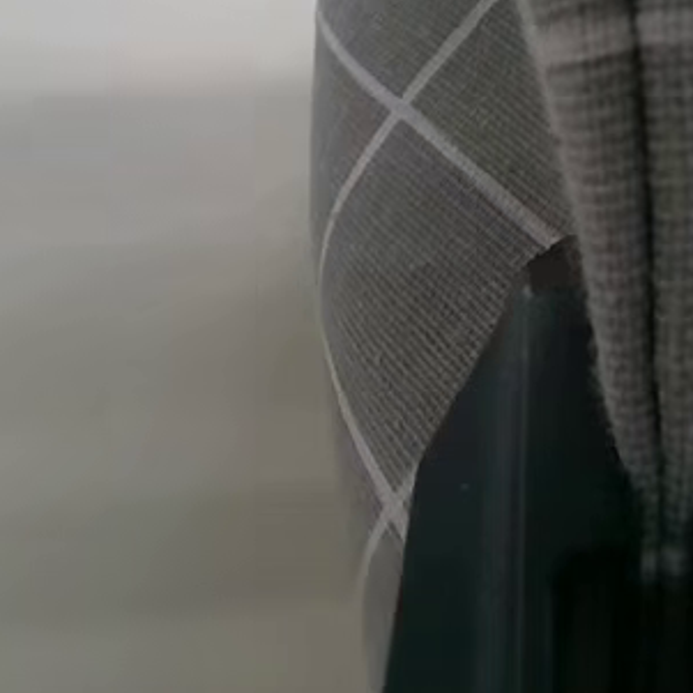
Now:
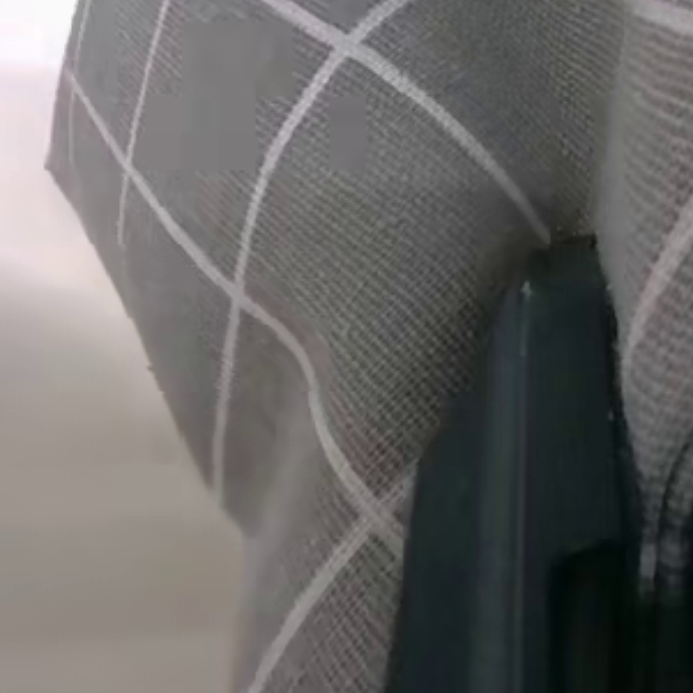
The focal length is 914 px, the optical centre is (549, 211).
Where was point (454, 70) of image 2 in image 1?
moved
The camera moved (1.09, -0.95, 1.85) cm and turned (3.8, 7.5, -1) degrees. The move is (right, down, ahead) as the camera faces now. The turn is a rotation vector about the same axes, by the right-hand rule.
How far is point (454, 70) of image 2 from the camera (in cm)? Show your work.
In image 1: it moved, so can't triangulate
Estimated depth ≈ 9.9 cm
